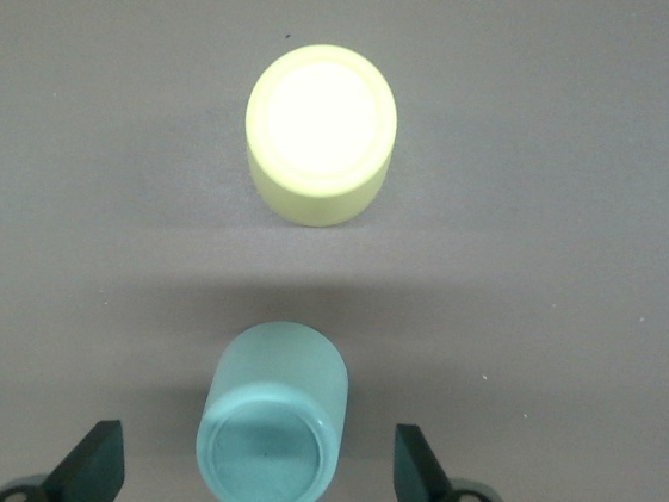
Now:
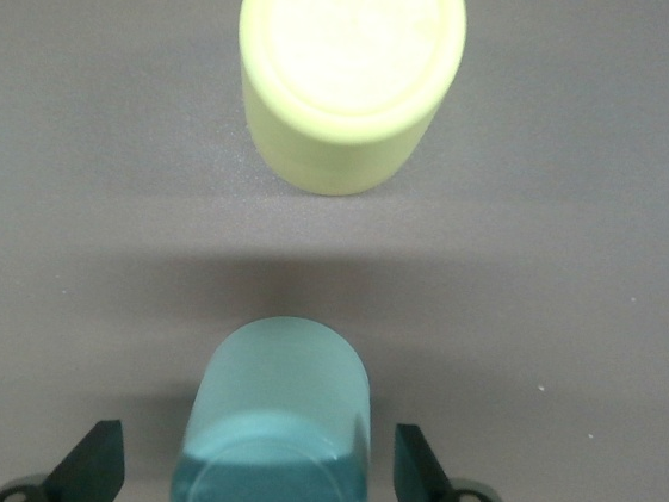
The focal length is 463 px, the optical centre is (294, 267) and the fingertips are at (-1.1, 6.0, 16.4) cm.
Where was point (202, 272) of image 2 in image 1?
[214, 287]
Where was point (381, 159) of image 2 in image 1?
[349, 203]
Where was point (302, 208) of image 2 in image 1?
[293, 236]
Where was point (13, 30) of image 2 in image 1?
[70, 102]
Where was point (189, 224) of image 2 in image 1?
[204, 249]
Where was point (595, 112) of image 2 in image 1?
[517, 161]
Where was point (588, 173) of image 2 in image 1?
[514, 207]
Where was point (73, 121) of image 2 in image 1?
[115, 170]
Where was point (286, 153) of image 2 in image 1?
[279, 200]
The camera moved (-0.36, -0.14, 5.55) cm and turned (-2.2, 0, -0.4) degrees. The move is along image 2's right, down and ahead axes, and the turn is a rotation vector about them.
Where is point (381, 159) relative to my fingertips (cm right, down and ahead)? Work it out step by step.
Same point in image 1: (349, 203)
Lens distortion: small
With the camera's turn undone = (349, 203) rotated by (2.2, 0, 0.4) degrees = (350, 185)
Disparity in x = 350 - 381 = -31 px
Pixels from centre = 350 - 294 = 56 px
Depth = (focal length * move right - pixels from centre * move ahead) / disparity = (463 * (-0.36) - 56 * 5.55) / (-31) = (-166.68 - 310.8) / (-31) = -477.48 / (-31) = 15.4 cm
Right of the camera = (x - centre x) * depth / focal length = (381 - 294) * 15.4 / 463 = 2.9 cm
Down from the camera = (y - centre y) * depth / focal length = (159 - 267) * 15.4 / 463 = -3.6 cm
Offset = (right, down, depth) - fingertips = (2.9, -3.6, 15.4) - (-1.1, 6.0, 16.4) = (4.0, -9.6, -1.0) cm
Between the fingers? no
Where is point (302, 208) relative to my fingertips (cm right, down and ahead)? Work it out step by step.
Same point in image 1: (293, 236)
Lens distortion: small
With the camera's turn undone = (293, 236) rotated by (2.2, 0, 0.4) degrees = (293, 218)
Disparity in y = 218 - 208 = 10 px
Pixels from centre = 218 - 267 = -49 px
Depth = (focal length * move down - pixels from centre * move ahead) / disparity = (463 * (-0.14) - (-49) * 5.55) / 10 = (-64.82 - (-271.95)) / 10 = 207.13 / 10 = 20.7 cm
Right of the camera = (x - centre x) * depth / focal length = (302 - 294) * 20.7 / 463 = 0.4 cm
Down from the camera = (y - centre y) * depth / focal length = (208 - 267) * 20.7 / 463 = -2.6 cm
Offset = (right, down, depth) - fingertips = (0.4, -2.6, 20.7) - (-1.1, 6.0, 16.4) = (1.5, -8.6, 4.3) cm
Between the fingers? no
